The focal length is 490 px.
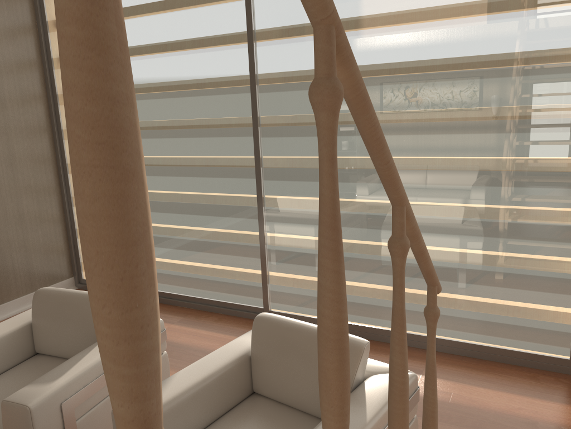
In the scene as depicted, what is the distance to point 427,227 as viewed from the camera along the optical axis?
324cm

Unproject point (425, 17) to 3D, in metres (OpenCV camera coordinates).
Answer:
(0.84, -1.19, 2.98)

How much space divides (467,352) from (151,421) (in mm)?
3276

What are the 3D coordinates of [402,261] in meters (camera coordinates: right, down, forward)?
(0.27, 0.11, 1.14)

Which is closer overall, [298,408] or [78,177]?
[78,177]

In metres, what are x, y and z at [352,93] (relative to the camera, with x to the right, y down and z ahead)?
(0.11, -0.20, 0.80)

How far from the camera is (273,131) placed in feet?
11.8

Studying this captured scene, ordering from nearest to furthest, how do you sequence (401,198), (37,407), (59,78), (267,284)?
(401,198)
(37,407)
(267,284)
(59,78)

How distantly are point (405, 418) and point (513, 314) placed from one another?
2.21 meters

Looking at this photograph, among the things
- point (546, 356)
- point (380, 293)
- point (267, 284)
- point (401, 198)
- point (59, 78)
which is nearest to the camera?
point (401, 198)

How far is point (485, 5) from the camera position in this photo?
282 cm

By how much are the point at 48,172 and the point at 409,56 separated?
3.44 meters

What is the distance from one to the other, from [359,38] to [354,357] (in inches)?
82.4

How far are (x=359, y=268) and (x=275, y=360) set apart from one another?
1.47 metres

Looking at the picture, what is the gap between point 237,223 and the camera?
13.0 ft

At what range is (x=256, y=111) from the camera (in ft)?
11.9

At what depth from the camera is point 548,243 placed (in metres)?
2.93

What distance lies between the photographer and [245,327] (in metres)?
3.91

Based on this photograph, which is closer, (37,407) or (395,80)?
(37,407)

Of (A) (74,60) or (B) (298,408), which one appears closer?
(A) (74,60)

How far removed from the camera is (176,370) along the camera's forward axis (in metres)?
3.30

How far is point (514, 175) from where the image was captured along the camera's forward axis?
294 centimetres

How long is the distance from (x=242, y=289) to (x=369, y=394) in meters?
2.26
